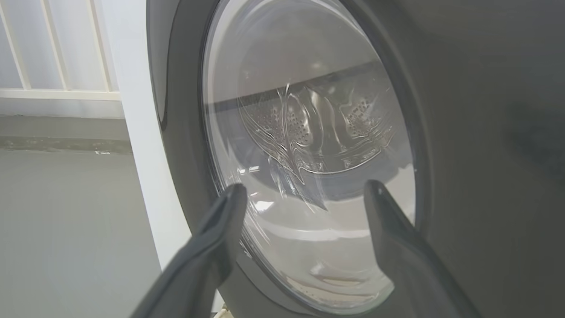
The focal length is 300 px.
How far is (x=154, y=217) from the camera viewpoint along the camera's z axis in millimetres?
518

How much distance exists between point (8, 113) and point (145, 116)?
1366mm

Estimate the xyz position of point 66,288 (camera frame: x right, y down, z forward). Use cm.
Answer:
(-46.4, 27.9, 69.8)

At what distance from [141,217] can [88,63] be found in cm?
70.0

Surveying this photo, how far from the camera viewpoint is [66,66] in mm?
1206

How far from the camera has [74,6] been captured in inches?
43.01

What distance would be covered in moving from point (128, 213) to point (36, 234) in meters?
0.218

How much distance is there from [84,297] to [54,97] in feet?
3.077

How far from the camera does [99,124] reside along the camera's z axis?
134.3 cm

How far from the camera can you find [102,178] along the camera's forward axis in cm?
112.1

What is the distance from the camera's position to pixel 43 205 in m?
0.968

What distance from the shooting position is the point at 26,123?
1.329 metres

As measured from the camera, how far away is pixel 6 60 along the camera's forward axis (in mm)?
1185

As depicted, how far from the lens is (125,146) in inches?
49.57

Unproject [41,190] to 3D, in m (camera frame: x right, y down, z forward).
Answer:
(-0.782, 0.102, 1.044)

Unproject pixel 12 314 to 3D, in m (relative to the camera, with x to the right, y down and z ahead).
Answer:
(-0.535, 0.307, 0.641)

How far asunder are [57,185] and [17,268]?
1.290 feet

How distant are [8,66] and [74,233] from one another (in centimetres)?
82.1
